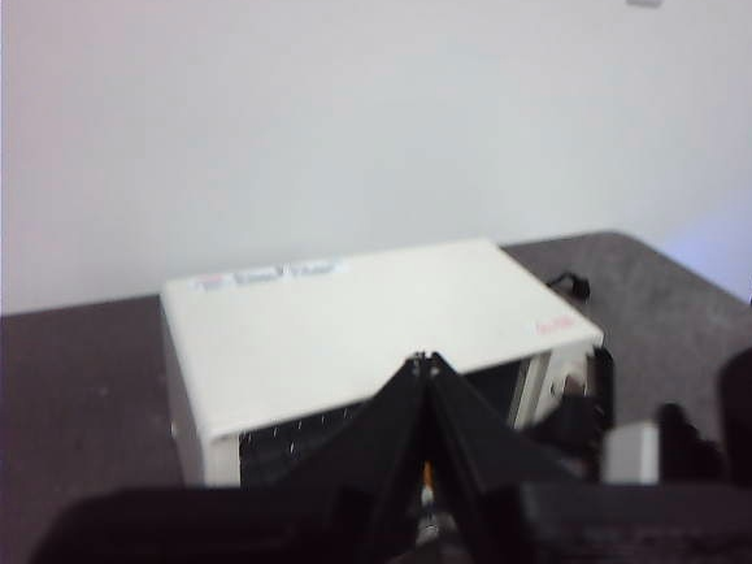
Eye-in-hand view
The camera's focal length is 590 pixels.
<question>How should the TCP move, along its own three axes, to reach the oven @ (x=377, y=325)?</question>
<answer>left: 0.044 m; down: 0.171 m; forward: 0.360 m</answer>
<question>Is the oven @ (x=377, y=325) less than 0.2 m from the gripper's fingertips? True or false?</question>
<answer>false</answer>
